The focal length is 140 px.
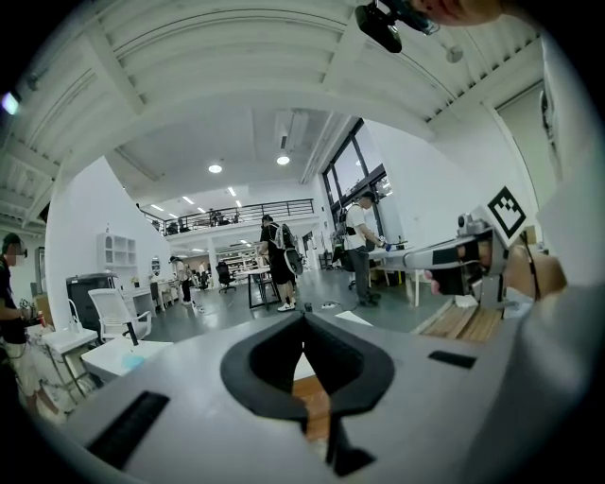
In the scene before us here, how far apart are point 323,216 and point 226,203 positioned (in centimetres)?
606.6

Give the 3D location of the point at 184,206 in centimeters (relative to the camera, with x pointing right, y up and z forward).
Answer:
(-723.9, 220.7, 727.8)

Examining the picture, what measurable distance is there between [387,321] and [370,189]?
3682mm

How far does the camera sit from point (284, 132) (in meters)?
4.115

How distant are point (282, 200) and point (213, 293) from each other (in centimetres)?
519.4

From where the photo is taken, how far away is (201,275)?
236.84 inches

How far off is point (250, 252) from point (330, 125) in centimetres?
630.1

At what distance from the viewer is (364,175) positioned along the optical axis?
13.388 feet

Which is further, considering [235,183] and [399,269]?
[235,183]

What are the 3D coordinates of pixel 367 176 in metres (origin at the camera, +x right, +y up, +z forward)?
(1.983, 2.003, 3.900)

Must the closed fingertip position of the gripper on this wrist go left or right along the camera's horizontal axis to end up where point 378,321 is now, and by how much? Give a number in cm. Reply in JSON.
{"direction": "right", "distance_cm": 94.1}

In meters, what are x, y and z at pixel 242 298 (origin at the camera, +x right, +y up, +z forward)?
(-1.657, -1.571, 3.679)

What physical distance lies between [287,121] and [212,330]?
598.9 centimetres

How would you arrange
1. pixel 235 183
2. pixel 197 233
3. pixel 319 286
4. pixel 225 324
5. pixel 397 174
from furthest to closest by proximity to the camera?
1. pixel 235 183
2. pixel 197 233
3. pixel 319 286
4. pixel 397 174
5. pixel 225 324

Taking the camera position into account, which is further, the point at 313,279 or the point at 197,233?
the point at 197,233

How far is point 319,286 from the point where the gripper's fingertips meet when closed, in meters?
3.743

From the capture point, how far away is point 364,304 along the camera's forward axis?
206.8 centimetres

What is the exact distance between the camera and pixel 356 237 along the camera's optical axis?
76.83 inches

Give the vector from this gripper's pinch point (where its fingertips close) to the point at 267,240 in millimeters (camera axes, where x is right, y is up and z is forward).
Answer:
(-576, 78, 2183)

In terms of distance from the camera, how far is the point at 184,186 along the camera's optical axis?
606.2cm

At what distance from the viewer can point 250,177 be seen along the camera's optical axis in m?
6.856

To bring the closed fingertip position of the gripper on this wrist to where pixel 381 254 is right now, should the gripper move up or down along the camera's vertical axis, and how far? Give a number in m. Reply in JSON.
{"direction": "down", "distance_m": 0.145}

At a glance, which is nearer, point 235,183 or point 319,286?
point 319,286

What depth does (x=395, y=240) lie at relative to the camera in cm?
346.3

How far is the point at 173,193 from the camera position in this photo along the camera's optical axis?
241.47 inches

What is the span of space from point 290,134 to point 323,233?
4.312 metres

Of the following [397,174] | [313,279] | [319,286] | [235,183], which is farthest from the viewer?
[235,183]
